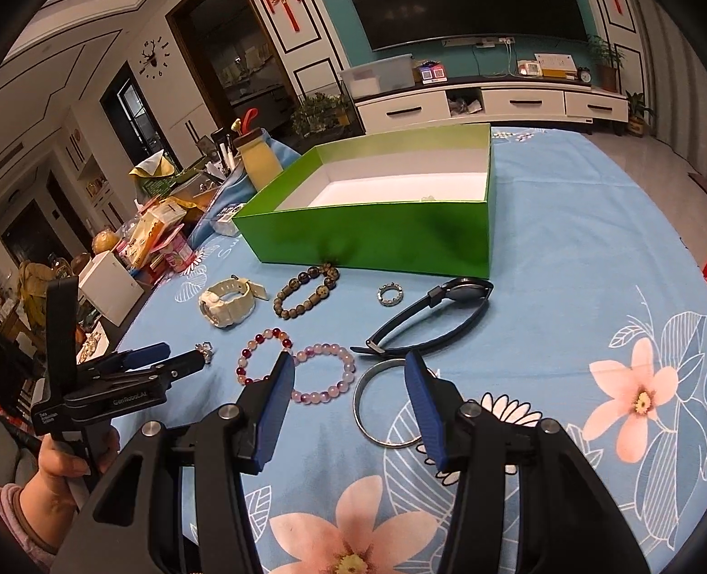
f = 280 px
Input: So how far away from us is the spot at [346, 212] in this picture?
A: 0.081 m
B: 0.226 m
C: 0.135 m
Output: B
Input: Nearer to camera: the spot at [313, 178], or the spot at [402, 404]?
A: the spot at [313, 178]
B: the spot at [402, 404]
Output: B
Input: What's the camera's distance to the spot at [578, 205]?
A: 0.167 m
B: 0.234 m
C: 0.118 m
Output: B
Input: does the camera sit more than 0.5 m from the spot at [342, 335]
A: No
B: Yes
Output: A
